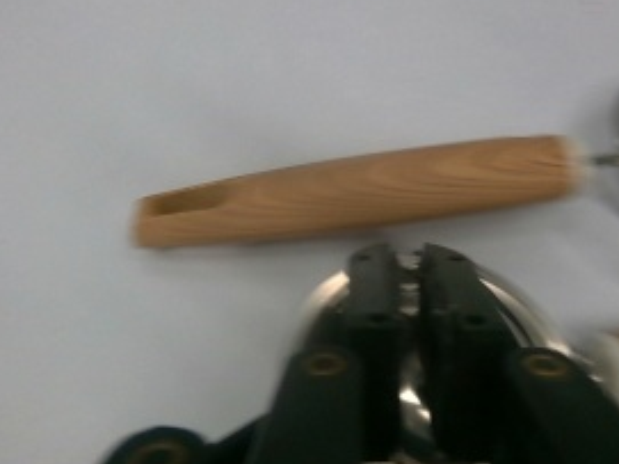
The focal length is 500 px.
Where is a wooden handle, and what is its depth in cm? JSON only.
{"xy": [428, 181], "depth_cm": 13.0}
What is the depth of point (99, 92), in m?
0.160
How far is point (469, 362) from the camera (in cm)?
7.6
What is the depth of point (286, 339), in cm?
13.5
